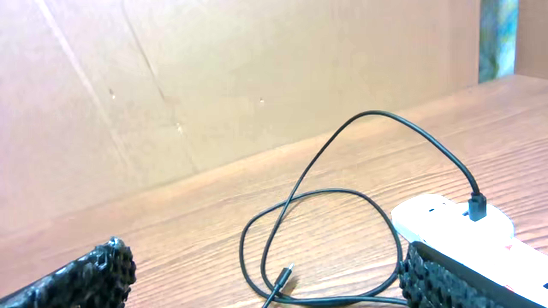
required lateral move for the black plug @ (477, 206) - Right
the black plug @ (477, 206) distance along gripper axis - 12 cm
